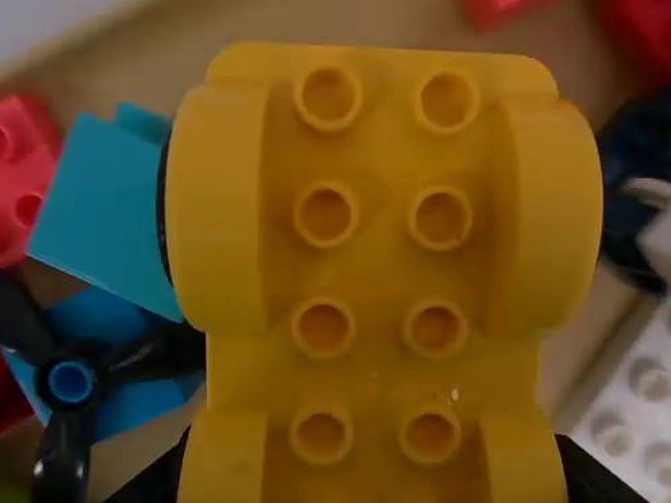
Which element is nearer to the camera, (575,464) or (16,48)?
(575,464)

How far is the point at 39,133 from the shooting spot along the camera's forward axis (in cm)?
12.1

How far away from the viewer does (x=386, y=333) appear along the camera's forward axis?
0.074 m

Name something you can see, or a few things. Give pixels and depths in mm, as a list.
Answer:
- yellow car chassis (379, 276): 73 mm

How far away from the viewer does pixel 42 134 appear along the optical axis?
121mm

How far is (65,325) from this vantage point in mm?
114

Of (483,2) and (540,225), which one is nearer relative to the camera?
(540,225)

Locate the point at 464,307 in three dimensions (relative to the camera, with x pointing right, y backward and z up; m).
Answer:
(0.018, -0.073, -0.008)

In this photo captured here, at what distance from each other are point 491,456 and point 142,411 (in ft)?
0.263

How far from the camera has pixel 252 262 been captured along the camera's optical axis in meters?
0.065

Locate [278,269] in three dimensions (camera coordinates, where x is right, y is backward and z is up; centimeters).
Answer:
(-0.8, -7.3, -0.3)

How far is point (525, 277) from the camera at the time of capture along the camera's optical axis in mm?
65

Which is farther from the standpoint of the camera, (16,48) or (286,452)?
(16,48)

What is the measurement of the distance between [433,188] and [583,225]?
19 mm

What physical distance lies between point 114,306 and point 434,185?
0.076 m

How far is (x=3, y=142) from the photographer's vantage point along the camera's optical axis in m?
0.121

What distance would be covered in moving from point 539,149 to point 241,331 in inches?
1.77

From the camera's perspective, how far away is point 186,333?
0.110m
